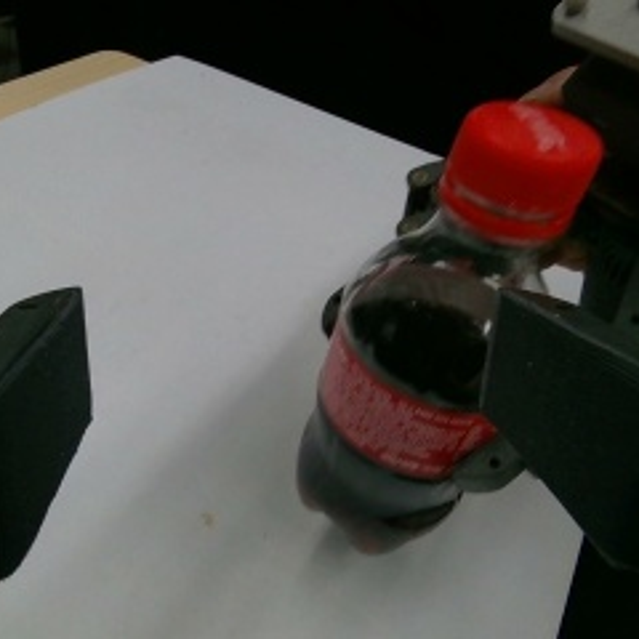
In terms of depth, which comes first from the camera: the red cap @ x=525, y=153 or the bottle @ x=398, y=422? red cap
What does the red cap @ x=525, y=153 measure across? Use millimeters. Digits only. 30
